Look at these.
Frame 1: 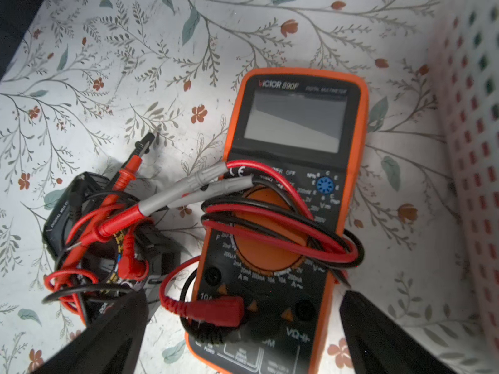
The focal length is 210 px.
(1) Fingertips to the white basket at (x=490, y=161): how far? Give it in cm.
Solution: 13.2 centimetres
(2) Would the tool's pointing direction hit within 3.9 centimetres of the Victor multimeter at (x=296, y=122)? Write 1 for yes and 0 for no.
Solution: 0
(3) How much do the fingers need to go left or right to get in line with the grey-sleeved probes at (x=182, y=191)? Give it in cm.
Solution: Left 4.1 centimetres
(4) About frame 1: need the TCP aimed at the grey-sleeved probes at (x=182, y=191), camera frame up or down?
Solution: Up
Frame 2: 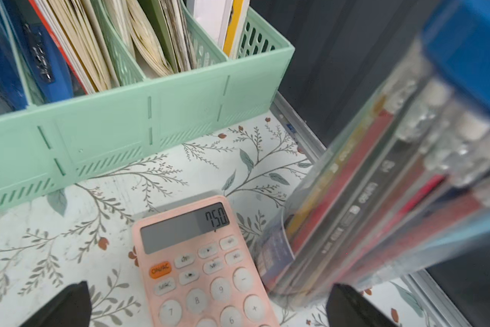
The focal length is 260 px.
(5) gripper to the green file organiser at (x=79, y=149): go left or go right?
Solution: Left
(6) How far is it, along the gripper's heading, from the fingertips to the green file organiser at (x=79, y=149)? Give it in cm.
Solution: 13.1 centimetres
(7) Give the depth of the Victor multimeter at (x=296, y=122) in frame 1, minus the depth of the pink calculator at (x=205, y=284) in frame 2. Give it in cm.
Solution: -7.4 centimetres
